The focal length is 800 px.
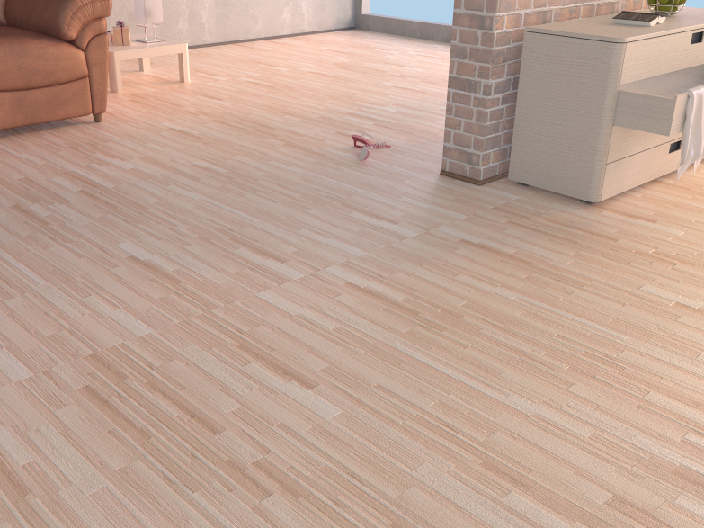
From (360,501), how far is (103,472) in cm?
51

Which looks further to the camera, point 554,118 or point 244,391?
point 554,118

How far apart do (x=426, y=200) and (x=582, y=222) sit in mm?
577

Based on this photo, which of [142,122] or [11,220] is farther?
[142,122]

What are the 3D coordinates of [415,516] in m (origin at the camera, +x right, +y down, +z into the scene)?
(0.12, 0.46, 1.45)

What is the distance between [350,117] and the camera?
429cm

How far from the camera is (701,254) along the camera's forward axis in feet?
8.68

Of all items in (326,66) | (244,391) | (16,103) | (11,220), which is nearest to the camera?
(244,391)

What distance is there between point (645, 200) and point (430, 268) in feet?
3.70

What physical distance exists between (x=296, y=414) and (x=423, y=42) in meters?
5.52

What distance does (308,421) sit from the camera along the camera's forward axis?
172 centimetres

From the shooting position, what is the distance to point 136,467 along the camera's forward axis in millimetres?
1558

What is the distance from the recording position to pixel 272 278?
239cm

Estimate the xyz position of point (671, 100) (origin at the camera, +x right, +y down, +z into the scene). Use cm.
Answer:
(108, -55, 276)

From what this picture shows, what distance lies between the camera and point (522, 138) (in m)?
3.18

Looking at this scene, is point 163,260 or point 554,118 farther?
point 554,118

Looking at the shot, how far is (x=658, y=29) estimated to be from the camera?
3033mm

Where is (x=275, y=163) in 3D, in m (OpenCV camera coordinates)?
(-0.33, -0.44, 3.49)

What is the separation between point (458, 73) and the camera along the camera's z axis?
319 cm

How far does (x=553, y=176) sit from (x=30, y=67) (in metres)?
2.43

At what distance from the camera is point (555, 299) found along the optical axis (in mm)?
2303

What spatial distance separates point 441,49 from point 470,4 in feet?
11.5

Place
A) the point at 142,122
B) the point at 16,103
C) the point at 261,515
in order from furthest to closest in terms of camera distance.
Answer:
the point at 142,122 > the point at 16,103 > the point at 261,515
